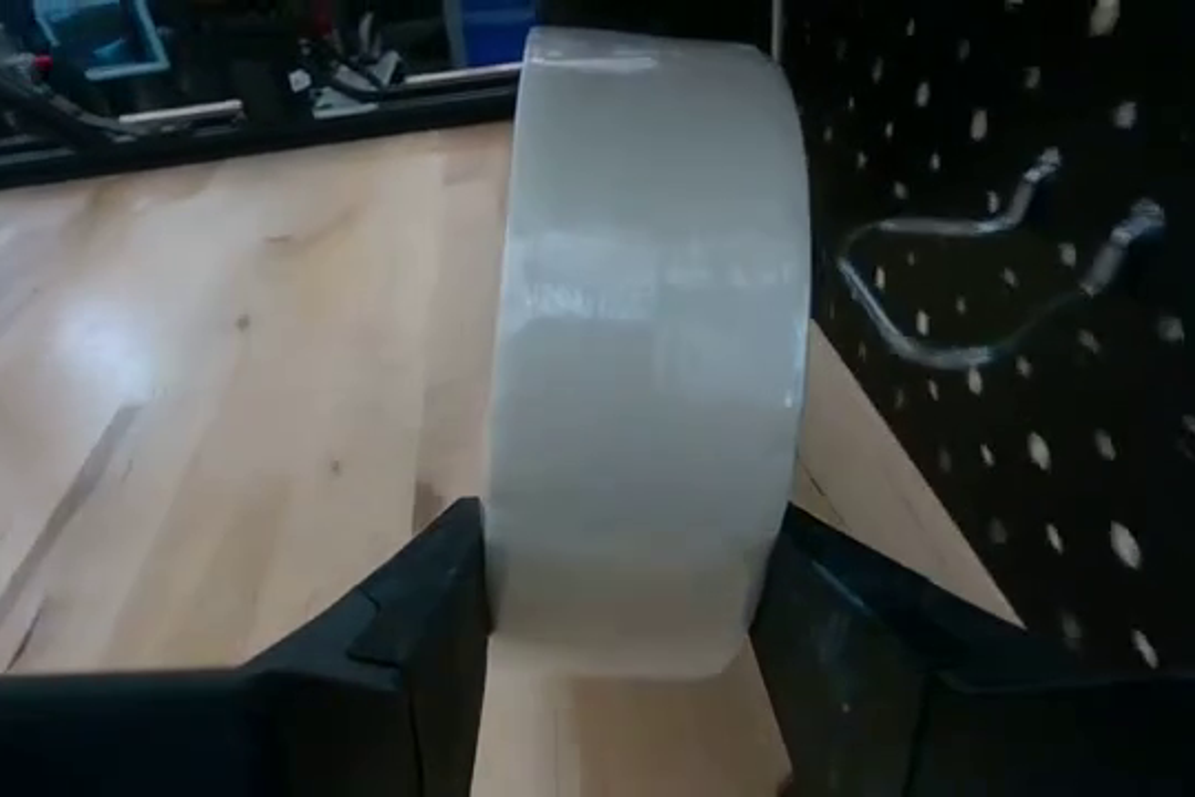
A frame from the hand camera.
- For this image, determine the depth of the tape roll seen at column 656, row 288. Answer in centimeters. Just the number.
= 8.3
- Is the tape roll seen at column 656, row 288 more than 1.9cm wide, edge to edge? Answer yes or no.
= yes
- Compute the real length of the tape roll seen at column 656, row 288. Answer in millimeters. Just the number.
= 88
